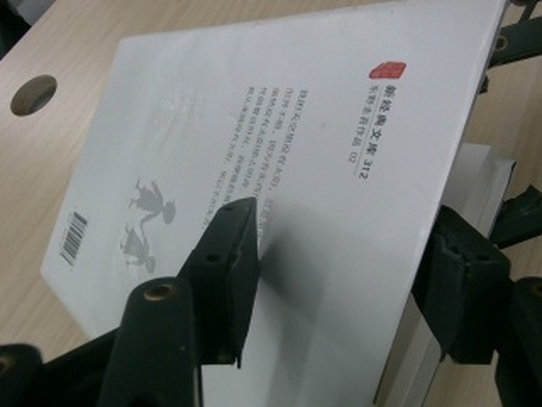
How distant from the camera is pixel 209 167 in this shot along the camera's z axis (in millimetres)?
151

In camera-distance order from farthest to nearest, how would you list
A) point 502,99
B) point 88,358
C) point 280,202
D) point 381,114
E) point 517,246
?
point 502,99
point 517,246
point 280,202
point 381,114
point 88,358

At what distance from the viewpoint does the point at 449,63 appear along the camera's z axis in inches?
3.21

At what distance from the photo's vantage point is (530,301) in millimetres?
60

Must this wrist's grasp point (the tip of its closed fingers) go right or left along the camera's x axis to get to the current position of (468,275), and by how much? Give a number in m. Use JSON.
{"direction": "right", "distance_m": 0.019}

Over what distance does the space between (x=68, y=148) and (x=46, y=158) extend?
2.1 centimetres

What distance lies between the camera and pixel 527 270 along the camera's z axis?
182 millimetres

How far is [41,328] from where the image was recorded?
25.0cm

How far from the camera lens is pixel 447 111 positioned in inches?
3.15

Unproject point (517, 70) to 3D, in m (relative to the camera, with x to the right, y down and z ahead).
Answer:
(0.166, -0.090, 0.235)

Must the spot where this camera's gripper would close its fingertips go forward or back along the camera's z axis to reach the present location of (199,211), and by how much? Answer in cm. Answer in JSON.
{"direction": "forward", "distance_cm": 4.0}

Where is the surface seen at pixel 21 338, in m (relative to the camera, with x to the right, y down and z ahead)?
(-0.162, 0.088, 0.250)

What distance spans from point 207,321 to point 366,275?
0.124 ft

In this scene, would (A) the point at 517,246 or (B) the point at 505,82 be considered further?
(B) the point at 505,82

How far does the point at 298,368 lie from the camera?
95mm

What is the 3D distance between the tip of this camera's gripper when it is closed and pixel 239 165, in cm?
4.1

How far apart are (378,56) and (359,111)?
0.015m

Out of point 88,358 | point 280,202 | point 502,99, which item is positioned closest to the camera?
point 88,358

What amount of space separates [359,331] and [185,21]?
0.354 metres

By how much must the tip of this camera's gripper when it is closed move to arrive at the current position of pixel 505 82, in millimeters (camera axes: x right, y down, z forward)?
(138, -89, 121)

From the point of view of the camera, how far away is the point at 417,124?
8.4cm

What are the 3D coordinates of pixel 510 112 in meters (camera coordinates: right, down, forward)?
(0.154, -0.058, 0.223)

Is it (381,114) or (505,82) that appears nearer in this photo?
(381,114)

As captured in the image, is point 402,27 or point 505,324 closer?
point 505,324

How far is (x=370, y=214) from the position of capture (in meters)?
0.088

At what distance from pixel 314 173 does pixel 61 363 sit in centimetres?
6.9

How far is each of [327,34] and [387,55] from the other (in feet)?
0.080
